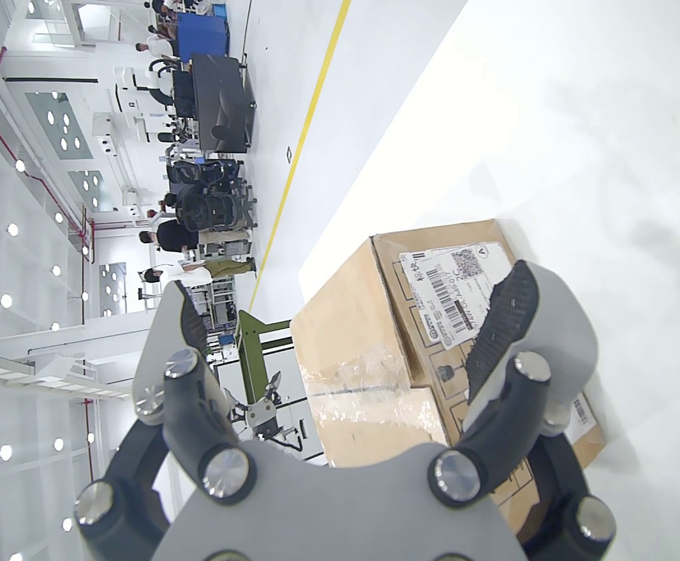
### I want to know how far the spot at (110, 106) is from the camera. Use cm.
499.1 centimeters, roughly.

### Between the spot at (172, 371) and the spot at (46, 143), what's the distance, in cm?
They're about 792.3 centimeters apart.

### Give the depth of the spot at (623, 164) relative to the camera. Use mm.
Somewhere near 203 millimeters.

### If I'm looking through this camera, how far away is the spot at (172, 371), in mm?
81 millimeters.

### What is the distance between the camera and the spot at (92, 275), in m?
I'd say 6.238 meters.

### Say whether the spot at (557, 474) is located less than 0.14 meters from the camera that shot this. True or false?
true

